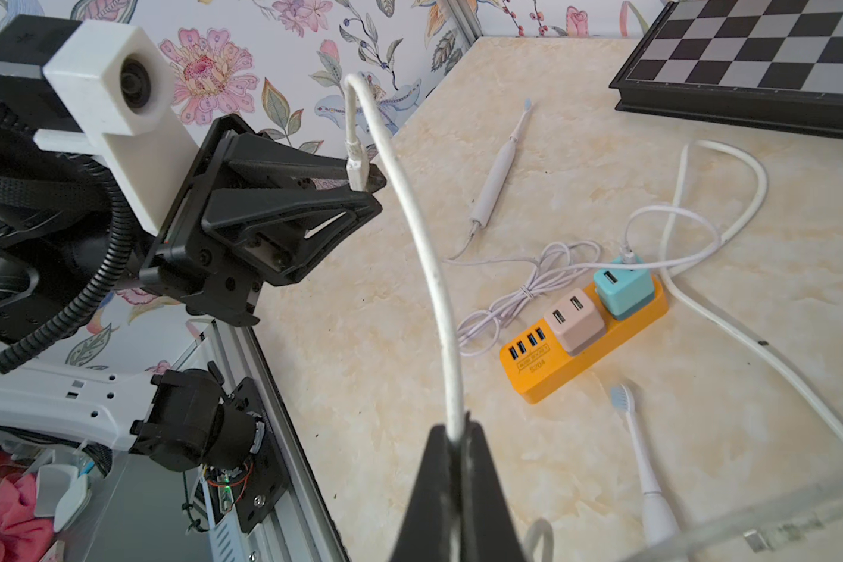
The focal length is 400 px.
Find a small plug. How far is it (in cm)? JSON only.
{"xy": [623, 287], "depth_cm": 32.0}
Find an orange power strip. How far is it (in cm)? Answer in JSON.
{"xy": [540, 371], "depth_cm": 36.1}
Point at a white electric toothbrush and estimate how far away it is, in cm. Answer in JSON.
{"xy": [659, 523], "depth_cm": 27.2}
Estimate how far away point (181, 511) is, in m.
0.533
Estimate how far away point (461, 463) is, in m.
0.080
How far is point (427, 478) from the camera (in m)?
0.076
